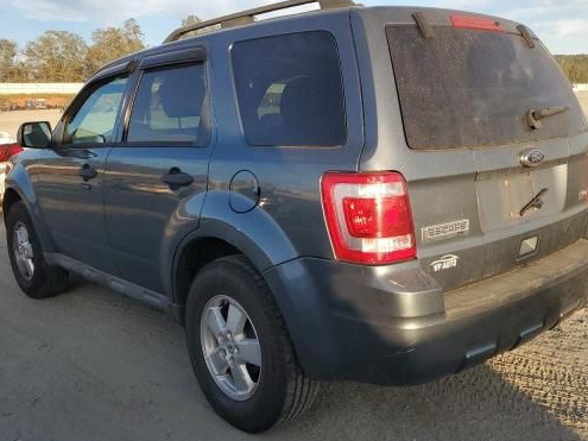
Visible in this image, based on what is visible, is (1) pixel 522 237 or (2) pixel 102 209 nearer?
(1) pixel 522 237

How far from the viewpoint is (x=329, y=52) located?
251 centimetres

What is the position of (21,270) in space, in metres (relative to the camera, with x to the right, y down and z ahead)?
(-2.41, 0.44, 5.15)

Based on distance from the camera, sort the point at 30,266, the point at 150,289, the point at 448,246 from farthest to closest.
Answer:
the point at 30,266 → the point at 150,289 → the point at 448,246

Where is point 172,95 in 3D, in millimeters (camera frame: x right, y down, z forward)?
(-708, -729, 3400)

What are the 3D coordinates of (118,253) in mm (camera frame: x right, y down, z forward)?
(-1147, 217, 3782)

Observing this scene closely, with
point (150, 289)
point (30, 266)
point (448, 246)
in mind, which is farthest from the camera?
point (30, 266)

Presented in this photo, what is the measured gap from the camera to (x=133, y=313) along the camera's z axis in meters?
4.57

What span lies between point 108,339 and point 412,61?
113 inches

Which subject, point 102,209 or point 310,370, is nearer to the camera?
point 310,370

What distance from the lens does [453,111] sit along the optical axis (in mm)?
2521

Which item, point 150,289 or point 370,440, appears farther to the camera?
point 150,289

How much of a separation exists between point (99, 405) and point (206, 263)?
100 cm

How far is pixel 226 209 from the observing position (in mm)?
2791

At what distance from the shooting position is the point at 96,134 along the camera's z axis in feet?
13.2

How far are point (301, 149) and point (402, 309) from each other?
82 cm

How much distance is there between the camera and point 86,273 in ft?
13.9

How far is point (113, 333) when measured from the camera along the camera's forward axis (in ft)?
13.8

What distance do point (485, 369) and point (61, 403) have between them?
244cm

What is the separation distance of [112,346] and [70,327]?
585mm

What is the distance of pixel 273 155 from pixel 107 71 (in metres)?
1.99

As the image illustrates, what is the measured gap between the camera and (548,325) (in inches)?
109

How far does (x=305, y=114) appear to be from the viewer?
2561mm
